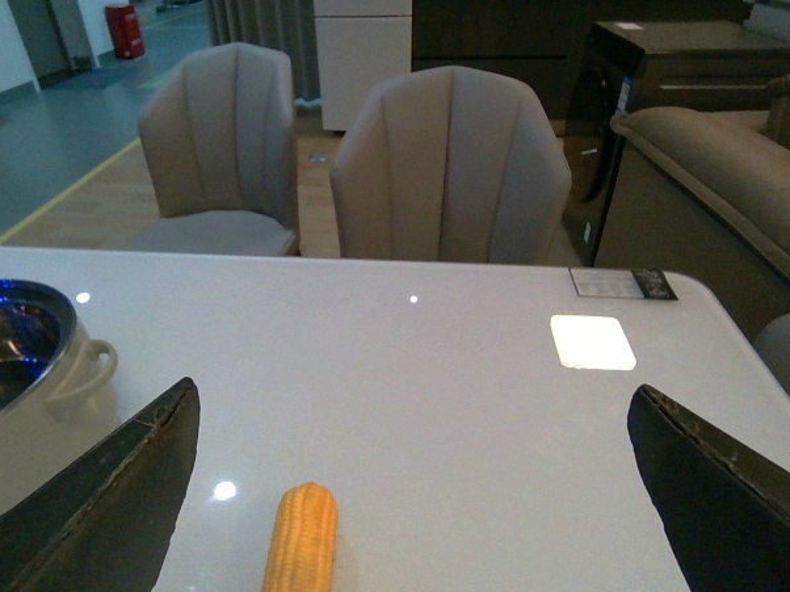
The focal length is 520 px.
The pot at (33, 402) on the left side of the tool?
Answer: yes
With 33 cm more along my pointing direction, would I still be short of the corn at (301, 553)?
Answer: no
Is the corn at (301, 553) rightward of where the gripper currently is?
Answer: no
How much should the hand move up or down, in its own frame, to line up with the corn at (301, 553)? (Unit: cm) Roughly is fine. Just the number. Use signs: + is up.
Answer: -28
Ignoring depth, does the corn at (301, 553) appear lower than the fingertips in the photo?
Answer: yes
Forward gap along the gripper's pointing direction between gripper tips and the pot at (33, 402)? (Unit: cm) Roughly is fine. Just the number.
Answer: 21
